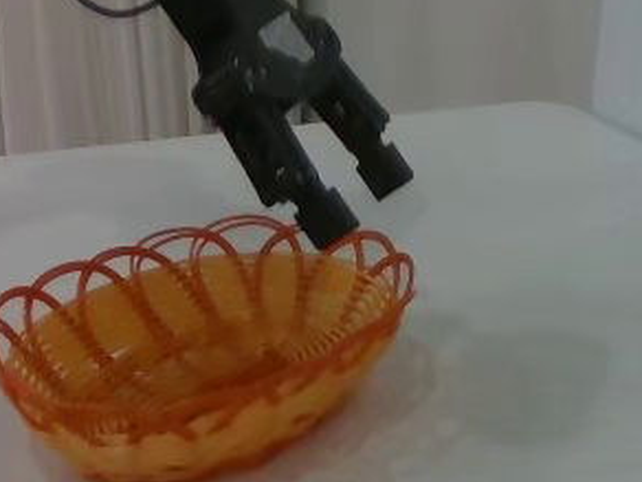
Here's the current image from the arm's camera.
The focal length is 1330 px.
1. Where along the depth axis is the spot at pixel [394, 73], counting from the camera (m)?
1.496
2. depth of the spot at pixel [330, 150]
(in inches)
31.4
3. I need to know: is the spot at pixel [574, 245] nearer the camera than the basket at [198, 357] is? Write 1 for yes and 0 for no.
0
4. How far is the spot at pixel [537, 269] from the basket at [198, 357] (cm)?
17.7
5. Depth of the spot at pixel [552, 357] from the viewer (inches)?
21.0
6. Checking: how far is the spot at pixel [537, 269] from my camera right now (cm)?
62.1
